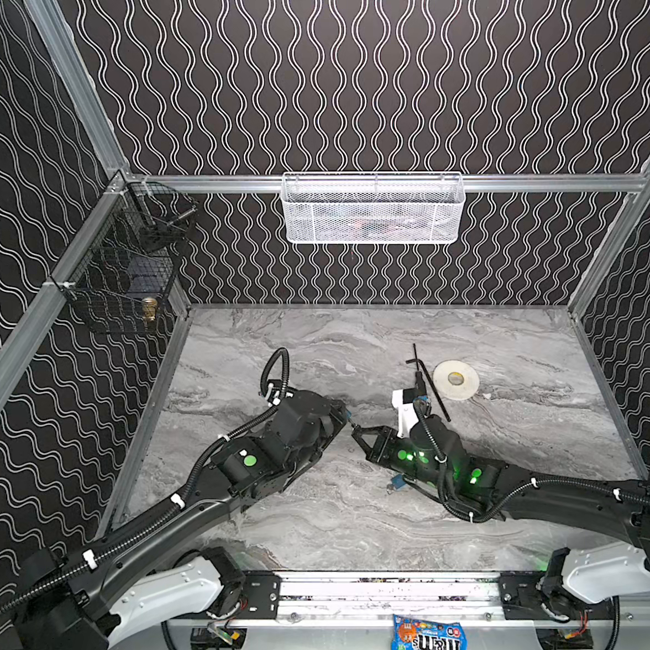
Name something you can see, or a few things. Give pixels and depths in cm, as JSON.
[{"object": "brass padlock in basket", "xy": [149, 302], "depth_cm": 82.4}, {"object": "black wire basket", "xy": [119, 281], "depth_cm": 95.0}]
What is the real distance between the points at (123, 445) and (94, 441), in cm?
11.1
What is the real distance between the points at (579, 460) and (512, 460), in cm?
15.1
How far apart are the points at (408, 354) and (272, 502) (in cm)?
50.9
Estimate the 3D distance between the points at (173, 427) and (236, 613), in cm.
43.7
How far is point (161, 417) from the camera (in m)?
0.998
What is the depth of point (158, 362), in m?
1.140
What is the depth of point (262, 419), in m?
0.574
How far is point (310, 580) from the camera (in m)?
0.791
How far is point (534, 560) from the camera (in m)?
0.802
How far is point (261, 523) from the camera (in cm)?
84.5
